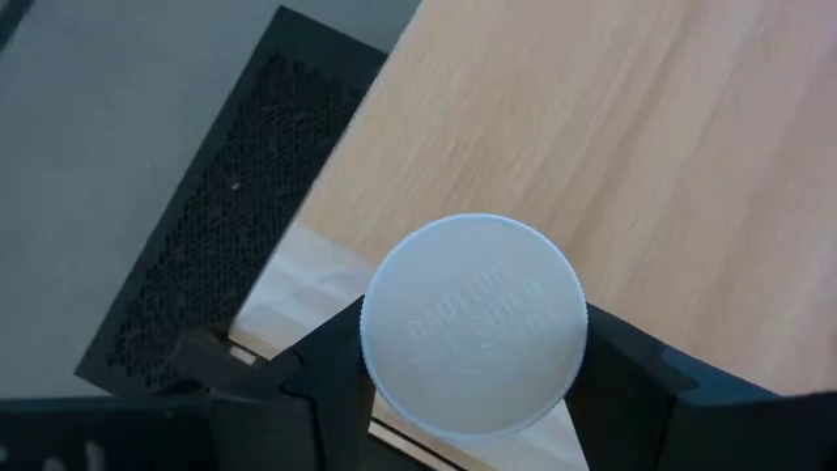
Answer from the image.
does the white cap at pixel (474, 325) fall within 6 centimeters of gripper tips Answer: yes
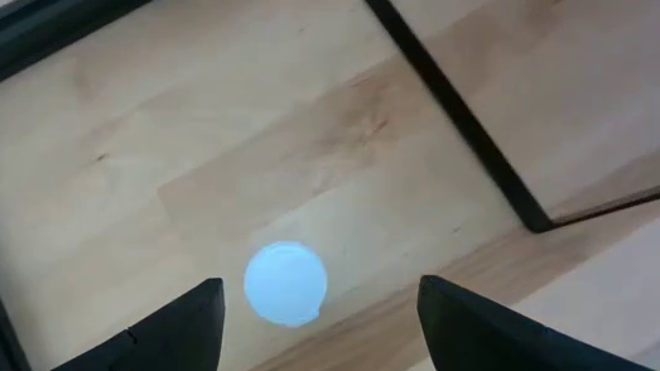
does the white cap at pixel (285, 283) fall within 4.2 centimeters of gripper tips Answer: yes
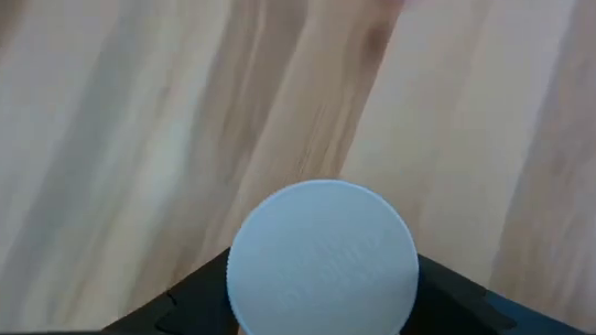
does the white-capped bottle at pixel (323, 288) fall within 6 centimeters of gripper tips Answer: yes
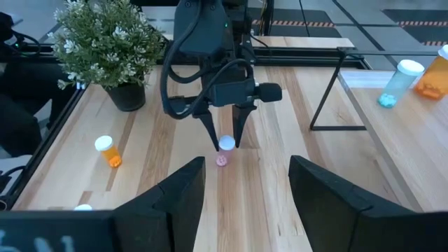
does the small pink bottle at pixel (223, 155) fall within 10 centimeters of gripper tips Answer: no
